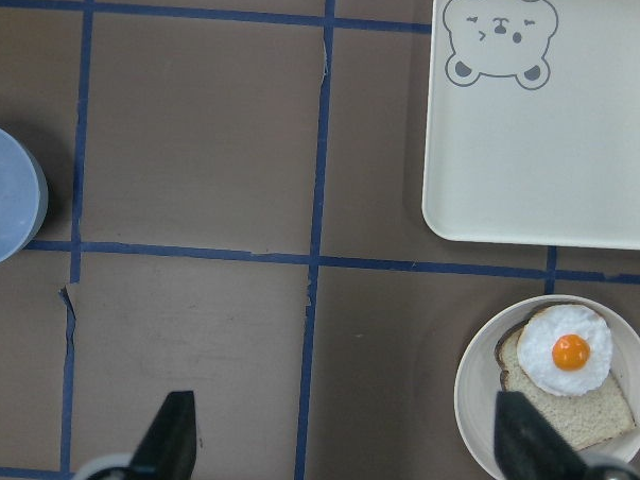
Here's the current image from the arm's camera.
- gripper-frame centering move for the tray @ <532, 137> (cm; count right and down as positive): (+21.9, -11.2)
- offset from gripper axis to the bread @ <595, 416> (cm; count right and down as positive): (+27.5, +16.3)
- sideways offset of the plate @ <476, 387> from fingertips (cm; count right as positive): +16.2
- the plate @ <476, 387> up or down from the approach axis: down
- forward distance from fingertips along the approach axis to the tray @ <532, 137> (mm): 348
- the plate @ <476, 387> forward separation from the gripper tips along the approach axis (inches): 12.7
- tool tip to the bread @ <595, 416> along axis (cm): 30.5
